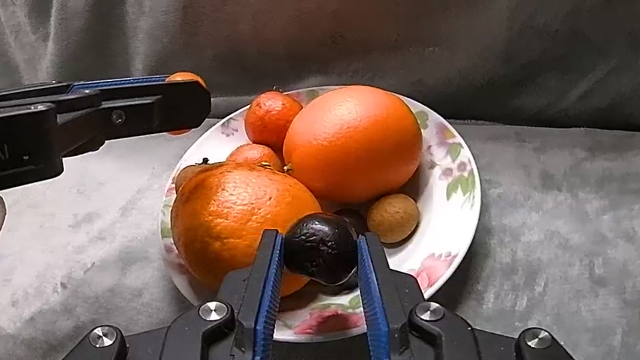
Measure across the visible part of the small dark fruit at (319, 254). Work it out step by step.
Real size: about 2.3 cm
Opposite edges: (315, 281), (326, 214)
Size in the image = sqrt((326 - 315)^2 + (281 - 214)^2) = 68 px
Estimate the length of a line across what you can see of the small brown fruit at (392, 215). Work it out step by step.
Real size: about 2.5 cm
Opposite edges: (377, 200), (411, 235)
Size in the image = sqrt((411 - 377)^2 + (235 - 200)^2) = 49 px
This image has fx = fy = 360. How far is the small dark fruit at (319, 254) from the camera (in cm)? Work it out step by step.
Depth = focal length * real size / size in the image = 360 * 2.3 / 68 = 12.2 cm
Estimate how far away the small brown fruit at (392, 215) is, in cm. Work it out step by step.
Depth = focal length * real size / size in the image = 360 * 2.5 / 49 = 18.4 cm
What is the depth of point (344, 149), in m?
0.172
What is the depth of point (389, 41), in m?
0.238
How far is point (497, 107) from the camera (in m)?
0.243
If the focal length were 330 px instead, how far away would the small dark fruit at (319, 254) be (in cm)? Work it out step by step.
Depth = focal length * real size / size in the image = 330 * 2.3 / 68 = 11.2 cm
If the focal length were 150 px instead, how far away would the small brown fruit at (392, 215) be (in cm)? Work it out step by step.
Depth = focal length * real size / size in the image = 150 * 2.5 / 49 = 7.7 cm
